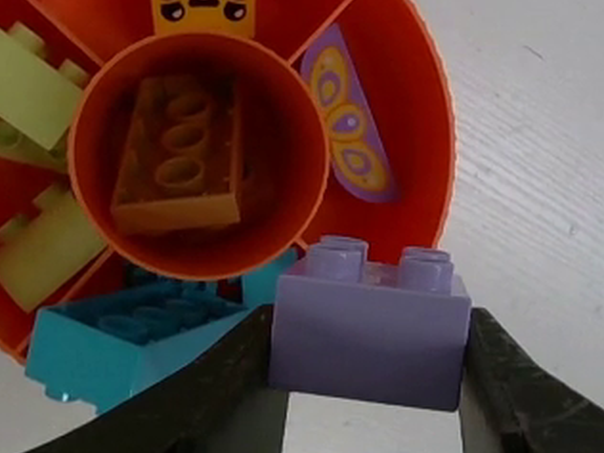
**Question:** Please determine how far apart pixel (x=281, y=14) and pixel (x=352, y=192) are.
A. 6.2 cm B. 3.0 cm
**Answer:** A

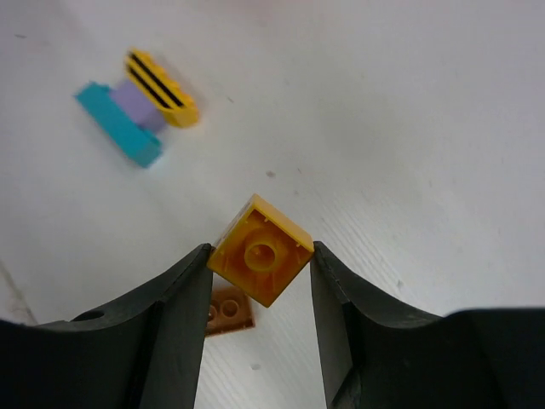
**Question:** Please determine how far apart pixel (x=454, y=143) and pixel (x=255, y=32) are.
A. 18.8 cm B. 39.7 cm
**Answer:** A

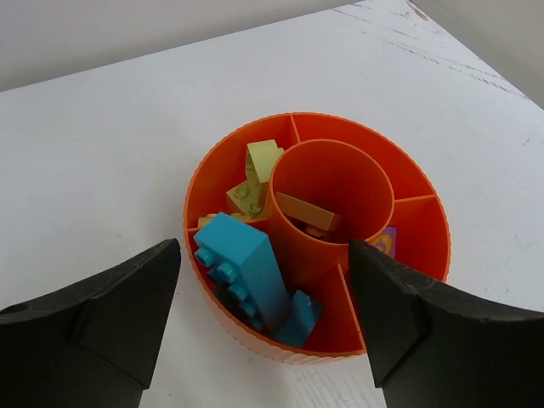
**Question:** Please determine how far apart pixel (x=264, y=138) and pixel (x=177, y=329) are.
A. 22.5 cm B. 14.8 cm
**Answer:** B

